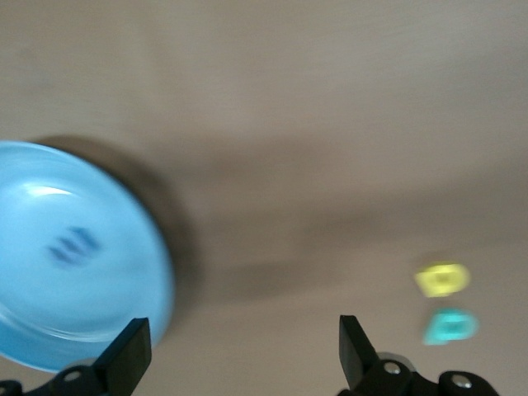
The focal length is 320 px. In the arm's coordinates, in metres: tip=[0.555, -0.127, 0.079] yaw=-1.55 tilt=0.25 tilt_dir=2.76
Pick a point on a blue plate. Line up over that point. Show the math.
Blue plate: at (85, 260)
Spot straight below the gripper: (264, 246)
Error right in the picture ≈ -0.146 m
Error up in the picture ≈ -0.013 m
Picture right, in the arm's axes = (cos(yaw), sin(yaw)) = (cos(-1.55), sin(-1.55)) = (0.021, -1.000)
Picture up, in the arm's axes = (-sin(yaw), cos(yaw)) = (1.000, 0.021)
Move = error right · picture right + error up · picture up = -0.146 · (0.021, -1.000) + (-0.013) · (1.000, 0.021) = (-0.016, 0.146) m
Goal = tip + move = (0.555, -0.127) + (-0.016, 0.146) = (0.539, 0.019) m
Distance to move = √((-0.016)² + 0.146²) = 0.147 m
Lined up to begin with (within 0.02 m)? 0.147 ≥ 0.02, so no
